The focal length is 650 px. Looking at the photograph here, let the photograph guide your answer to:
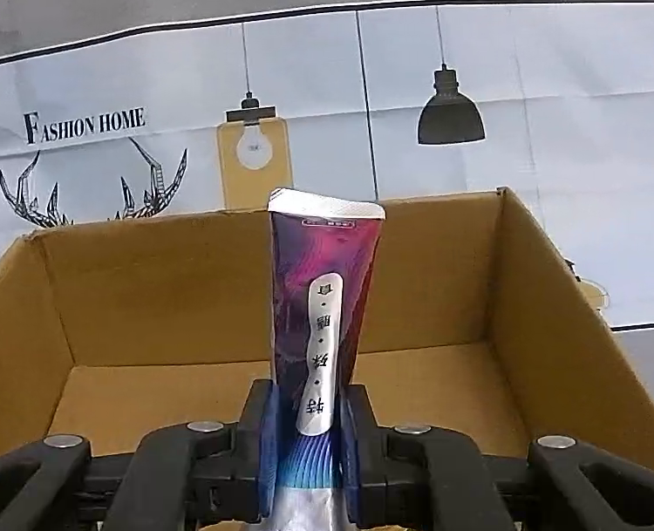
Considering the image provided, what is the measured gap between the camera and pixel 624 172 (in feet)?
1.744

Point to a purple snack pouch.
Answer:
(323,297)

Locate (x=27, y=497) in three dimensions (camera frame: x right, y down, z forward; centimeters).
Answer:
(-3.8, 3.0, 7.4)

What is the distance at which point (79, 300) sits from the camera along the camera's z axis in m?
0.377

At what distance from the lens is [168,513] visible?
0.238ft

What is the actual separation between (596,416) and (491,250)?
14.0 centimetres

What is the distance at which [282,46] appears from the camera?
1.757ft

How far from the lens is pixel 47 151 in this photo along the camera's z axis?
559 mm

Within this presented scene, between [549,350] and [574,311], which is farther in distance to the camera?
[549,350]

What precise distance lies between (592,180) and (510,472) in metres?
0.500

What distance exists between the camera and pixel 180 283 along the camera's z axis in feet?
1.221

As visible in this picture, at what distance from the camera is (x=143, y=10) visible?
0.528 meters

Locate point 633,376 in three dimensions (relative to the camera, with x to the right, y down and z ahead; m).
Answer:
(0.111, 0.041, 0.216)

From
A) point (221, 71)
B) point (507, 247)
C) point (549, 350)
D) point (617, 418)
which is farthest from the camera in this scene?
point (221, 71)

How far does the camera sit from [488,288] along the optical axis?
0.381 meters

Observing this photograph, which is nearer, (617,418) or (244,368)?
(617,418)

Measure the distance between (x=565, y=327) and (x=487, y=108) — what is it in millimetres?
308

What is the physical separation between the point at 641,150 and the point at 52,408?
1.683 feet

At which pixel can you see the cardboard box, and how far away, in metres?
(230, 306), 0.383 metres
